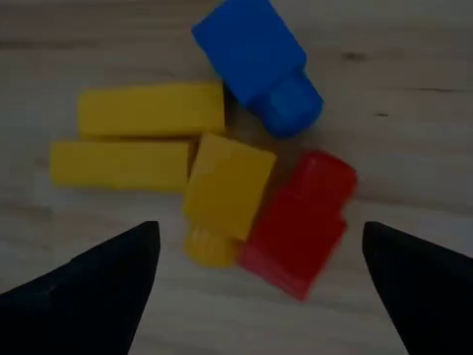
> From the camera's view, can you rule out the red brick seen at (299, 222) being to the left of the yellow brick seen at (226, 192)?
Yes
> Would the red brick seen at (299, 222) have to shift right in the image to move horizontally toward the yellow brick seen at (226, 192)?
No
